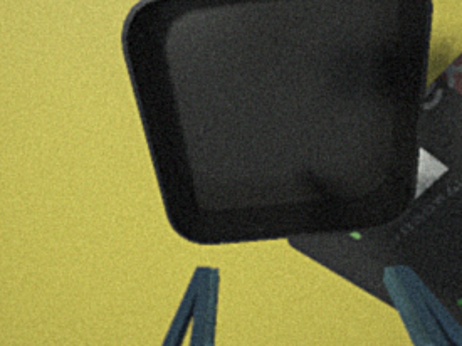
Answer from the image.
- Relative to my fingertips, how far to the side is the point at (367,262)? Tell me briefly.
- 7.7 cm right.
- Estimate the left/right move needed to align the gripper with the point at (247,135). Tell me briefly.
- That's 1.3 cm left.
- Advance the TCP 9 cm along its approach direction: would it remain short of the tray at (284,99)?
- Yep.
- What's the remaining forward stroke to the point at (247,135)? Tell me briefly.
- I'd say 13.2 cm.
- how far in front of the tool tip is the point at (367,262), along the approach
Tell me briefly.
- The point at (367,262) is 13.3 cm ahead.
